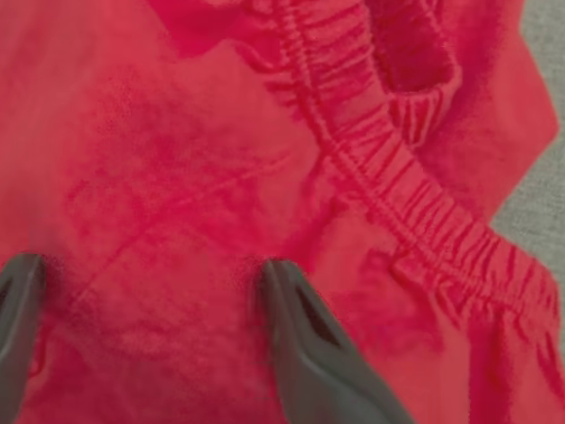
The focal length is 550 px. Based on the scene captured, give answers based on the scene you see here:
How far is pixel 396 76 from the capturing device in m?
0.148

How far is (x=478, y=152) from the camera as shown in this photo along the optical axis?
5.94 inches

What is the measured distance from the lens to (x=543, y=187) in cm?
18.9

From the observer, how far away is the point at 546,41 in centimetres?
20.7

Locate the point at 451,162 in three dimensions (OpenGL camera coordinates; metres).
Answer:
(0.040, 0.012, -0.150)

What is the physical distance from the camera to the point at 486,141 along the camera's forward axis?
0.151 metres

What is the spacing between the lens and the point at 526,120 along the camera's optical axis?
0.157 metres

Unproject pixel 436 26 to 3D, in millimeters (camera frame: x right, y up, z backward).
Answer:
(36, 45, -149)

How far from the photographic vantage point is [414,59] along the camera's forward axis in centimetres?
14.8

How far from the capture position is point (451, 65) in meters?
0.146

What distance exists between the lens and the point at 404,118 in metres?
0.138

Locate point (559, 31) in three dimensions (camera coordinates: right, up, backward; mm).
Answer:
(89, 59, -210)
